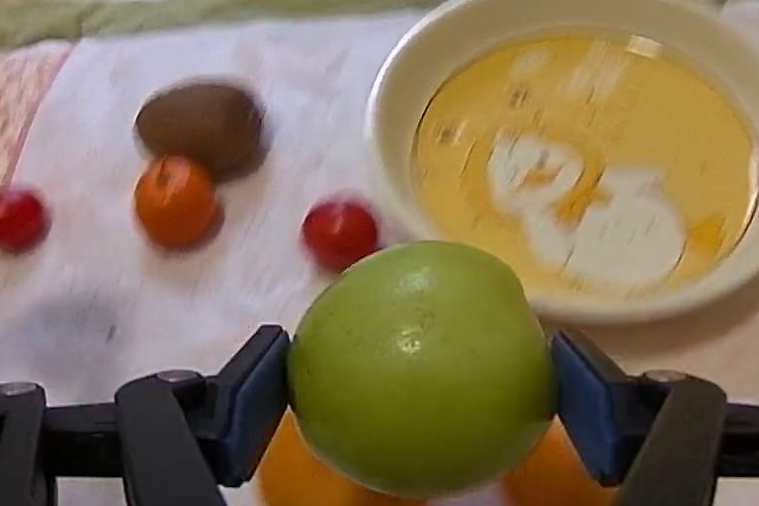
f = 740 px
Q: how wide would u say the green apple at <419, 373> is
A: 1.8 inches
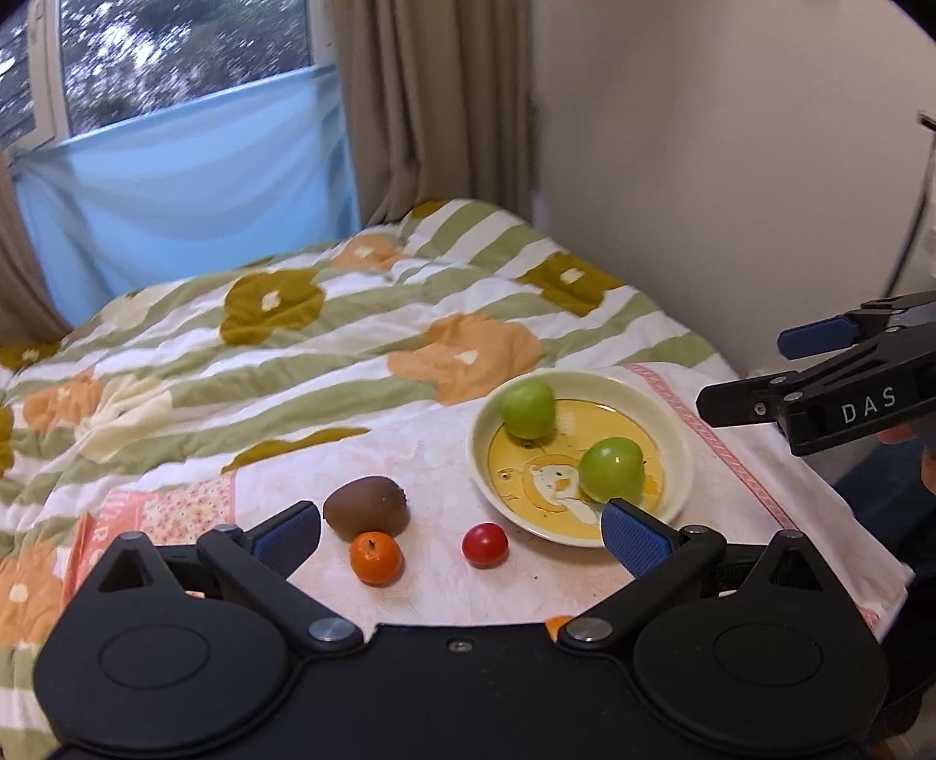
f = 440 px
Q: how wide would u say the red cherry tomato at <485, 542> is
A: 1.3 inches
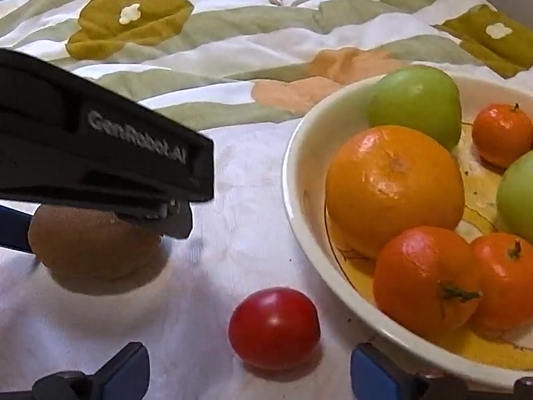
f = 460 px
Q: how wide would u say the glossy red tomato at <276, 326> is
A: 1.3 inches
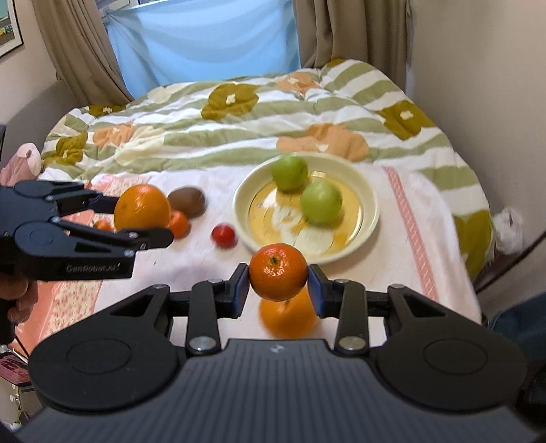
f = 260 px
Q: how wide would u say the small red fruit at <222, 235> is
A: 1.4 inches
